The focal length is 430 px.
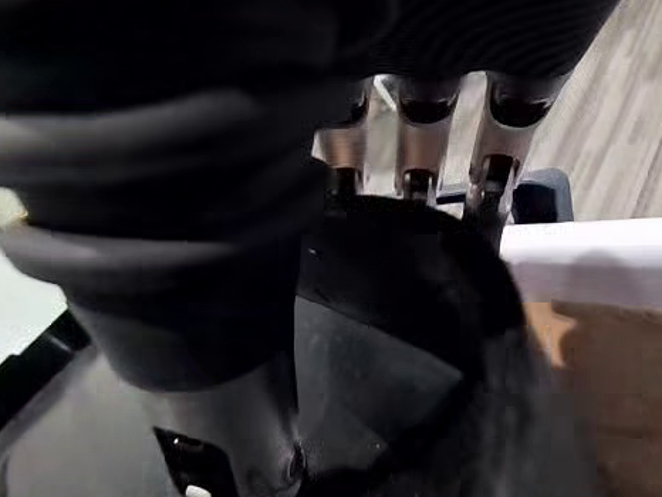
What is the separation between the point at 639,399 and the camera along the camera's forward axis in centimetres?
9.6

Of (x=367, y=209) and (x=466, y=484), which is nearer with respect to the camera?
(x=466, y=484)

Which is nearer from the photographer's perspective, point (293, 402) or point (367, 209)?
point (293, 402)

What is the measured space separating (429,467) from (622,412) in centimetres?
5.1

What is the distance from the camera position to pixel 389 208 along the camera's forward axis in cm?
11.5

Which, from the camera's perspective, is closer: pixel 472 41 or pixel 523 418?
pixel 472 41

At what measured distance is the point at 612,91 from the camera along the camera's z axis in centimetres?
96.8

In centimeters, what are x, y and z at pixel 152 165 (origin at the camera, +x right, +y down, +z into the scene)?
(-1.7, -0.8, 4.5)

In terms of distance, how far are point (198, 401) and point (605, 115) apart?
1106 mm

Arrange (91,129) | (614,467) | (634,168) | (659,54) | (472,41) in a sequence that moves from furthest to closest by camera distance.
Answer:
(659,54)
(634,168)
(614,467)
(472,41)
(91,129)

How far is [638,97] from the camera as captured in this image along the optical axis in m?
0.907

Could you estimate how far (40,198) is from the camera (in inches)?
1.89

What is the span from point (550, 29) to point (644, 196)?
33.86 inches

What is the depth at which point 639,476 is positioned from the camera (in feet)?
0.276

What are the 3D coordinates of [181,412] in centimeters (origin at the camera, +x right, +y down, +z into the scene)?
(-2.2, 2.4, 6.2)

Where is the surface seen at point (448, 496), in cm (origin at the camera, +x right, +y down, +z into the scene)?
(2.3, 4.9, 7.9)

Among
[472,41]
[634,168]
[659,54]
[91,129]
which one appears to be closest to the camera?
[91,129]

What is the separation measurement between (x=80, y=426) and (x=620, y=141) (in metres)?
1.009

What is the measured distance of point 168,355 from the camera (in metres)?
0.056

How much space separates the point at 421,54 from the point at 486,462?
0.077 m

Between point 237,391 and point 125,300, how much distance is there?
0.021m

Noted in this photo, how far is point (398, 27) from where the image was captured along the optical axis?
6.3 centimetres

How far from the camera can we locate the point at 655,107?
2.822ft
